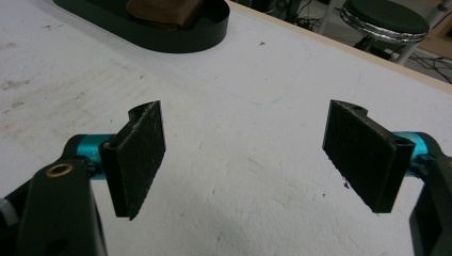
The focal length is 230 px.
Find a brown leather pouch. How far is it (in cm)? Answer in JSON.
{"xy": [166, 14], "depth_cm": 29.0}
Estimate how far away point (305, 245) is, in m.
0.154
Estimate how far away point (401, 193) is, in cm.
19.1
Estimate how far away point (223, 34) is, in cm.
31.5
